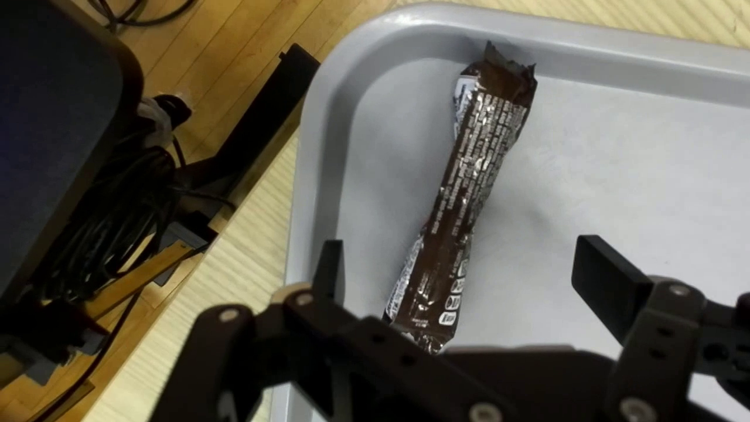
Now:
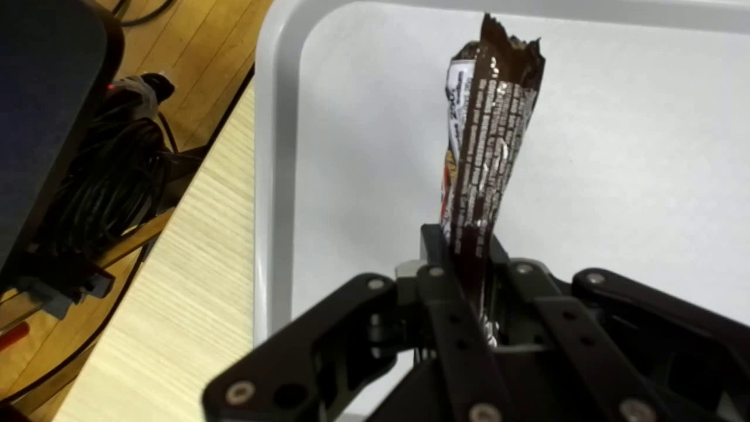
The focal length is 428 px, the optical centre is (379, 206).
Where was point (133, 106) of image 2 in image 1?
[146, 134]
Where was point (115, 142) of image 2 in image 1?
[121, 178]
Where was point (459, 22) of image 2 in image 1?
[551, 93]
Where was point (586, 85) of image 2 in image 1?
[697, 178]
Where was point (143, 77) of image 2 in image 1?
[157, 100]
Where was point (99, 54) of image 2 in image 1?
[113, 101]
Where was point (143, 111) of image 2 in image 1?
[156, 139]
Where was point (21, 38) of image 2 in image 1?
[19, 74]
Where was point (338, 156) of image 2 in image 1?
[387, 234]
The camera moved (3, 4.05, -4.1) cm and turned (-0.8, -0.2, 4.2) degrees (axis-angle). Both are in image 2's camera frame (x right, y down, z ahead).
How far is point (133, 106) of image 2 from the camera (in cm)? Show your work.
Match in image 1: (146, 134)
Lens distortion: small
With the camera's turn undone = (146, 134) rotated by (0.8, 0.2, -4.2) degrees = (143, 145)
Parallax in y = 145 − 106 = 39 px
Pixels from centre = 145 − 206 = -61 px
Depth = (focal length × move down − pixels from centre × move ahead) / parallax = (428 × 4.05 − (-61) × (-4.1)) / 39 = (1733.4 − 250.1) / 39 = 1483.3 / 39 = 38.0 cm
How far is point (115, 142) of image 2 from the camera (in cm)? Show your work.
Match in image 1: (121, 178)
Lens distortion: small
With the camera's turn undone = (121, 178) rotated by (0.8, 0.2, -4.2) degrees = (121, 191)
Parallax in y = 191 − 142 = 49 px
Pixels from centre = 191 − 206 = -15 px
Depth = (focal length × move down − pixels from centre × move ahead) / parallax = (428 × 4.05 − (-15) × (-4.1)) / 49 = (1733.4 − 61.5) / 49 = 1671.9 / 49 = 34.1 cm
